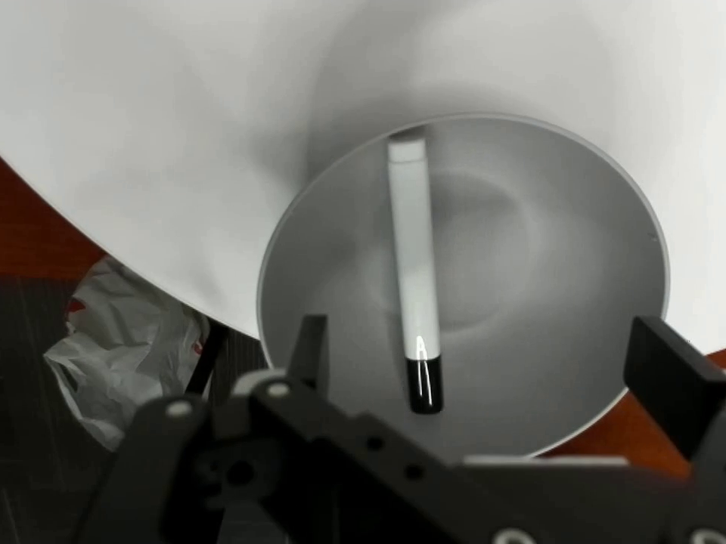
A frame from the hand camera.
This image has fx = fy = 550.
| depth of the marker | 25.5 centimeters |
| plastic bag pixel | [133, 347] |
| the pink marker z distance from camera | not in frame |
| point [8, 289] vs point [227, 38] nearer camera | point [227, 38] |
